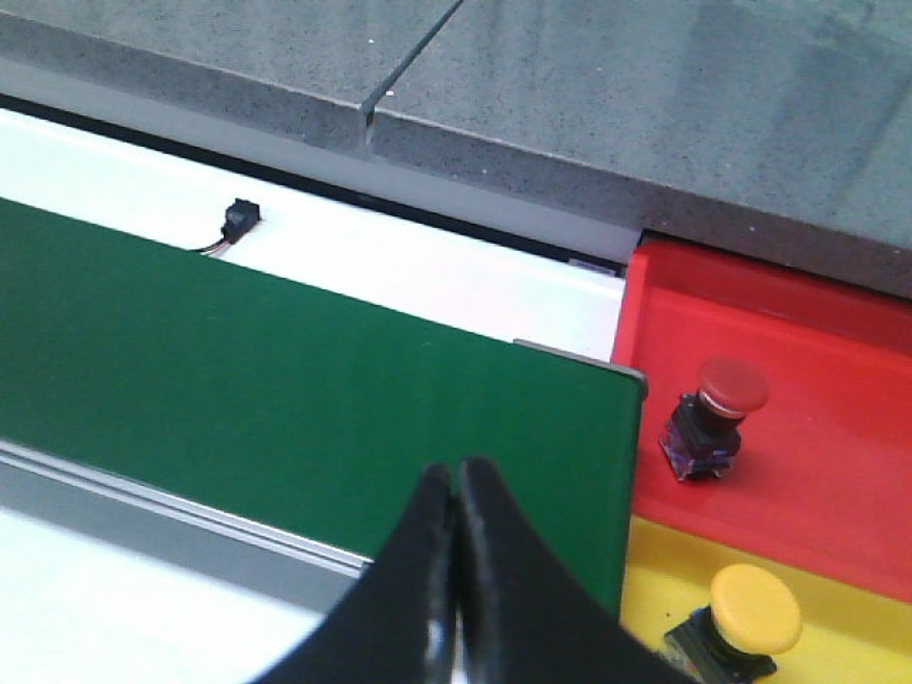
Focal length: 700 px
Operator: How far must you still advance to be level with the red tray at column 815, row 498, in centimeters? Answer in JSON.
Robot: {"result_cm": 27.1}
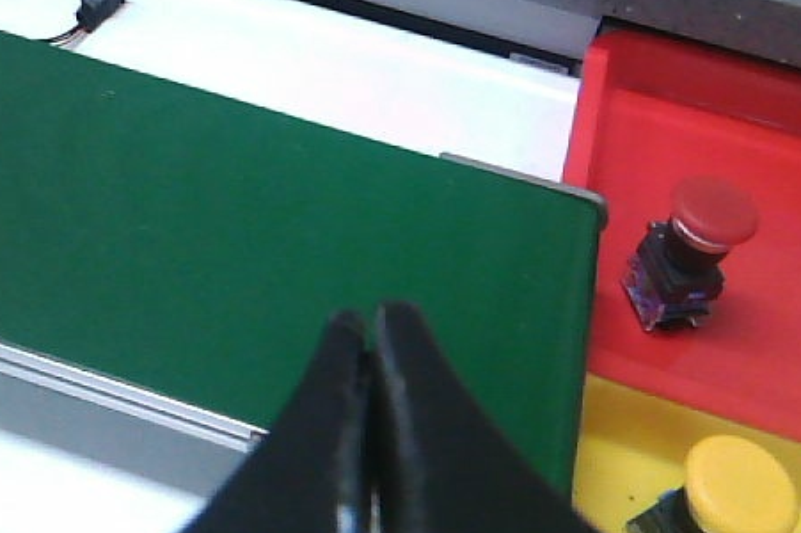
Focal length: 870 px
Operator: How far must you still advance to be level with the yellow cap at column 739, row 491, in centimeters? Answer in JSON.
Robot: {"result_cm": 13.9}
